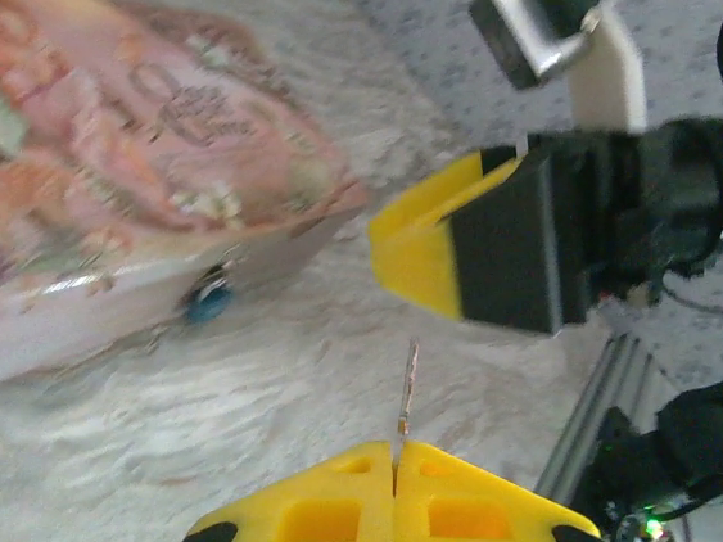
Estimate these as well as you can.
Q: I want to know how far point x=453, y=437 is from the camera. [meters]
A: 0.394 meters
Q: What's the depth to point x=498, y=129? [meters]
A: 0.780 meters
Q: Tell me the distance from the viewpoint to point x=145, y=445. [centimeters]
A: 26.2 centimeters
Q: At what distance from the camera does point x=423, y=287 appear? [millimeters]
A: 173 millimeters
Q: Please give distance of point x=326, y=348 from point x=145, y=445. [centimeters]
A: 14.2 centimeters
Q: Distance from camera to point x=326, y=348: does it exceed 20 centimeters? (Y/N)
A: Y
